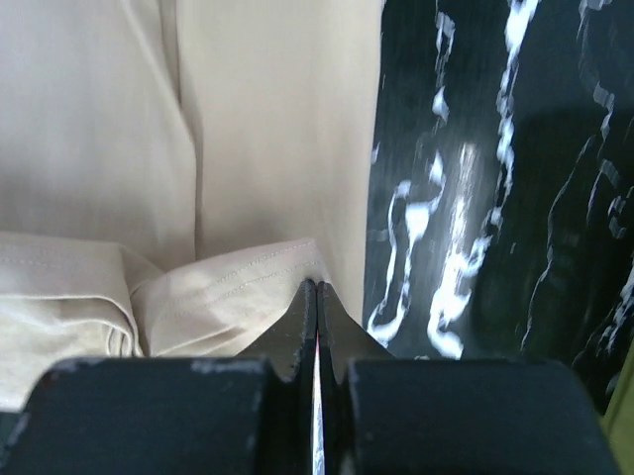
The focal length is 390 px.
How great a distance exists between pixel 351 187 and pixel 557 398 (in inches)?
6.94

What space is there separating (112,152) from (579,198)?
0.25 meters

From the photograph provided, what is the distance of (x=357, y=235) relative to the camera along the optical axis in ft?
0.70

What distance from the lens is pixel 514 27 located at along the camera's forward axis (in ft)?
0.62

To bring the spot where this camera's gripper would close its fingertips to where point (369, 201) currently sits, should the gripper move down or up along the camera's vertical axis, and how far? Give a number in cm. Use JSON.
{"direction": "up", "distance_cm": 4.1}

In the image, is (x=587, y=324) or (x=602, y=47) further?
(x=587, y=324)

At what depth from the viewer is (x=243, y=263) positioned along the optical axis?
0.498 ft

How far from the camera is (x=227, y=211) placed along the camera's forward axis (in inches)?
7.91

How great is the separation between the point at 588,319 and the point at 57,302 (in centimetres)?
29.7

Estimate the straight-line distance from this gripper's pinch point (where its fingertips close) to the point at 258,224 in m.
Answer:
0.07

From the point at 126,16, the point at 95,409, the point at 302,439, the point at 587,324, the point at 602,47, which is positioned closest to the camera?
the point at 95,409

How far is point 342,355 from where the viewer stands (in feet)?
0.27

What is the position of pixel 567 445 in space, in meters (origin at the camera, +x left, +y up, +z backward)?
(-0.019, -0.016, -0.030)

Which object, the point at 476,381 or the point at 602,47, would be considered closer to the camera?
the point at 476,381

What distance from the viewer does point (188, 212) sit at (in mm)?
195

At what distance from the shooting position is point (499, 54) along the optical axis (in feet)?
0.63

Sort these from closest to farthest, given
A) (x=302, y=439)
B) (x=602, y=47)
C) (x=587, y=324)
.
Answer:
(x=302, y=439) < (x=602, y=47) < (x=587, y=324)

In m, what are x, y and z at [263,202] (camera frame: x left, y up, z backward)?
(0.030, 0.020, -0.202)

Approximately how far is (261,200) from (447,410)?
17.8 cm

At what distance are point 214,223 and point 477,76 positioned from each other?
153mm

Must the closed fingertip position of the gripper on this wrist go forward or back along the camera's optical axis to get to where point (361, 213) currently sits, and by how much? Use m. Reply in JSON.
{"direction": "forward", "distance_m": 0.060}

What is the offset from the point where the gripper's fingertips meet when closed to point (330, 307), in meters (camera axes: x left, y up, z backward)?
(-0.005, 0.000, 0.033)

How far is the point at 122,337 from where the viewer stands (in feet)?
0.56

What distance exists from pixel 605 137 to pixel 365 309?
0.16 m

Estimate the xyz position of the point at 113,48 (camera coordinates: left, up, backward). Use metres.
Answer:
(0.093, 0.087, -0.172)

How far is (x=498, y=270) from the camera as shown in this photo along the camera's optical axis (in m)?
0.23

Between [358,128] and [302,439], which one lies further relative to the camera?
[358,128]
